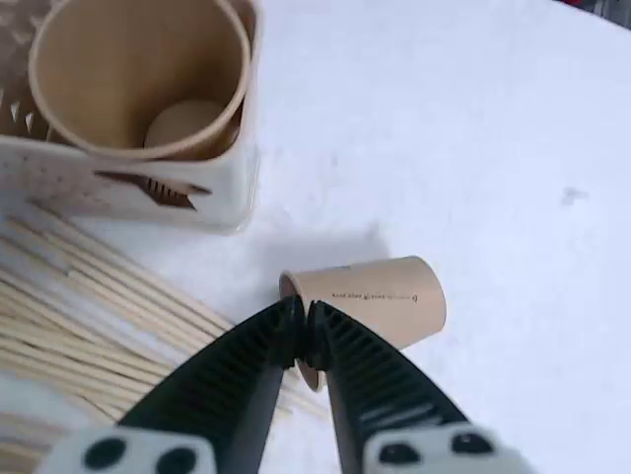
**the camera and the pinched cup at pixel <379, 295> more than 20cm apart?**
yes

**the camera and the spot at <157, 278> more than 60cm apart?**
no

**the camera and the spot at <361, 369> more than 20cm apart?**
no

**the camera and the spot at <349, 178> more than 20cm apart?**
yes

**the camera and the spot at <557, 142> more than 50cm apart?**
no

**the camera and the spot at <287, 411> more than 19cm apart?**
yes

